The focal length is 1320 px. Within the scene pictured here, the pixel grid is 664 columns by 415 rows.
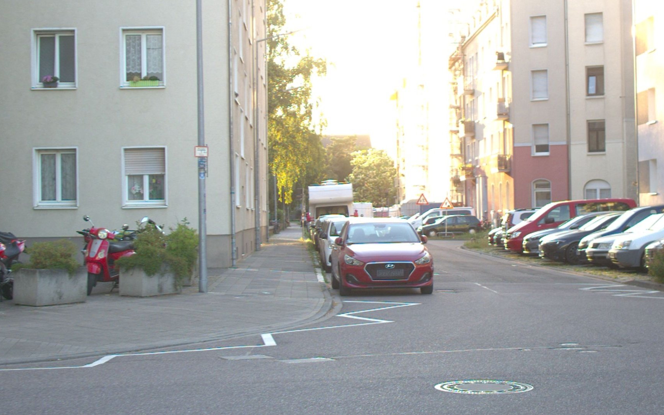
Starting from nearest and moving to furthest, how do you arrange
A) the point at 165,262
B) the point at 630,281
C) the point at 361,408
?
1. the point at 361,408
2. the point at 165,262
3. the point at 630,281

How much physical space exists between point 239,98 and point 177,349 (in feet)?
59.2

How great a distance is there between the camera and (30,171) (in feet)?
113

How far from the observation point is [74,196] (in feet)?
114

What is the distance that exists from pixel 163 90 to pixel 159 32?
1.50 meters

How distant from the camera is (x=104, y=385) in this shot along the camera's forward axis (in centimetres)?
1263

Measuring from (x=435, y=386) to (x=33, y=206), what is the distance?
968 inches

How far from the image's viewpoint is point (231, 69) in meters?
34.4

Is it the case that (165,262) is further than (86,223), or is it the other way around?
(86,223)

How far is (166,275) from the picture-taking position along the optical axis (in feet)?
74.9

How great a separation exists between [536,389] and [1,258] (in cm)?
1229

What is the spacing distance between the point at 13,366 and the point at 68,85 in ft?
65.8

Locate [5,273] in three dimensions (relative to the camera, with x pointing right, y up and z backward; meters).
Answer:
(-5.24, -1.05, -21.15)

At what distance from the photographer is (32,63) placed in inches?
1352

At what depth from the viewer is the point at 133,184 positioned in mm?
34355

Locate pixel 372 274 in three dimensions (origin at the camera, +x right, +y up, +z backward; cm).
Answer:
(75, -123, -2455)

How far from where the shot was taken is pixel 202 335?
18662 mm

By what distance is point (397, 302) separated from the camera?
25.0 meters

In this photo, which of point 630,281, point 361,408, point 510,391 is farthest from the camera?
point 630,281

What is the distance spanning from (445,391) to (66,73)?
25.4m

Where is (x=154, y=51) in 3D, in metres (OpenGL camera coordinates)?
(-4.67, 4.06, -34.68)

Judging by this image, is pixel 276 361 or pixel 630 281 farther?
pixel 630 281

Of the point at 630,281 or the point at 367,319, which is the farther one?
the point at 630,281
